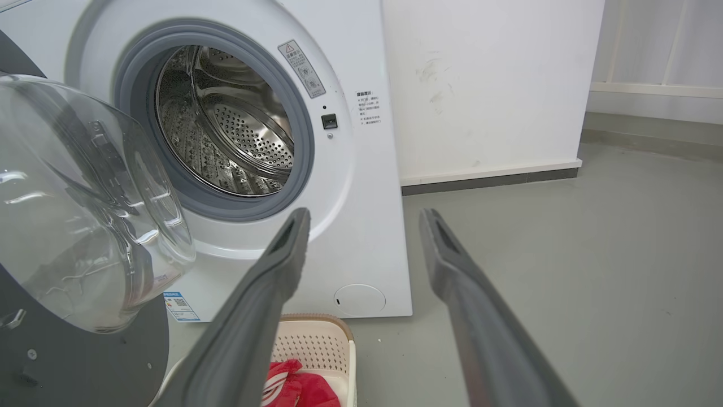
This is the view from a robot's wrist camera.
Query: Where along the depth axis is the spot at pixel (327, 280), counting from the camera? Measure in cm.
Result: About 58.8 centimetres
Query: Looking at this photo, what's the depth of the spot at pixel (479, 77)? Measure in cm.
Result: About 88.6 centimetres
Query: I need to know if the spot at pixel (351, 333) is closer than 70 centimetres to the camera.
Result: Yes
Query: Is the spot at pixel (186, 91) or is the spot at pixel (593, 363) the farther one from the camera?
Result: The spot at pixel (186, 91)
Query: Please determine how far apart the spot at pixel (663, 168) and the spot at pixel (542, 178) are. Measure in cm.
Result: About 44.3 centimetres
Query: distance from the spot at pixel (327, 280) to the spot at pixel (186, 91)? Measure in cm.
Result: About 63.3 centimetres
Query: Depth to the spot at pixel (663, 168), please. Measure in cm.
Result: About 97.7 centimetres
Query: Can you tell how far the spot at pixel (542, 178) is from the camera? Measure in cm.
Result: About 104.3 centimetres
